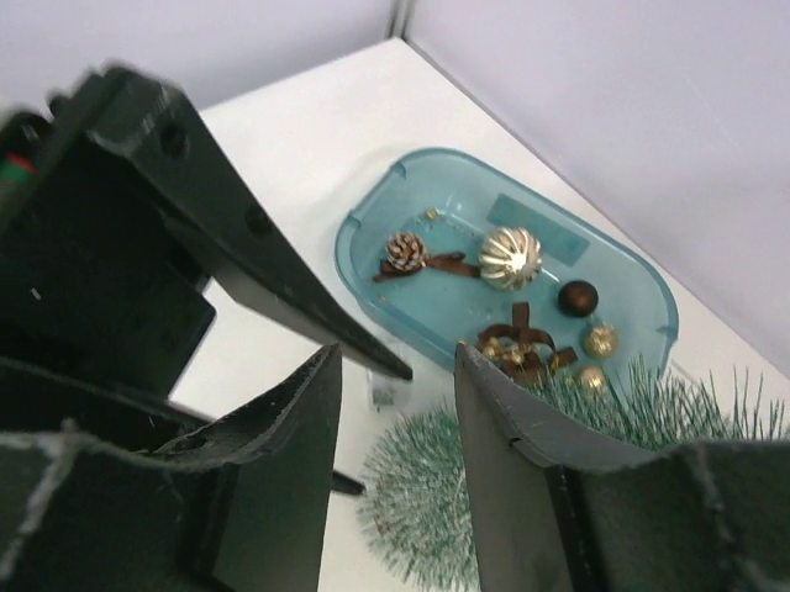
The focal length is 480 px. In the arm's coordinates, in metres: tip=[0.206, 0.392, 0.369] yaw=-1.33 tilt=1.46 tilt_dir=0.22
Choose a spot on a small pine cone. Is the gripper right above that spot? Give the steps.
Small pine cone: pixel (404, 246)
Spot straight below the gripper: (330, 518)
Gap right in the picture ≈ 0.060 m
Gap up in the picture ≈ 0.285 m
Picture right, in the arm's axes = (cos(yaw), sin(yaw)) = (cos(-1.33), sin(-1.33)) = (0.238, -0.971)
Picture up, in the arm's axes = (-sin(yaw), cos(yaw)) = (0.971, 0.238)
Move = gap right × picture right + gap up × picture up = 0.060 × (0.238, -0.971) + 0.285 × (0.971, 0.238) = (0.291, 0.010) m
Goal = tip + move = (0.206, 0.392) + (0.291, 0.010) = (0.497, 0.402) m
Distance to move = √(0.291² + 0.010²) = 0.291 m
Lined up (within 0.02 m)? 0.291 ≥ 0.02, so no
